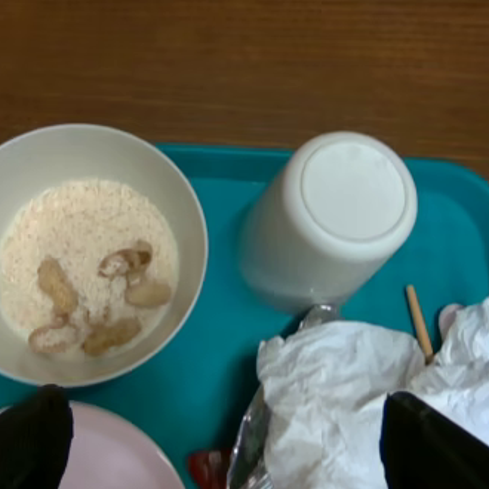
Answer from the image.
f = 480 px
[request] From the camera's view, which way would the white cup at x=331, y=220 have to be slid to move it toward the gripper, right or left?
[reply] left
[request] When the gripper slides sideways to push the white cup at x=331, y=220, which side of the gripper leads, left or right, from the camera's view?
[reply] right
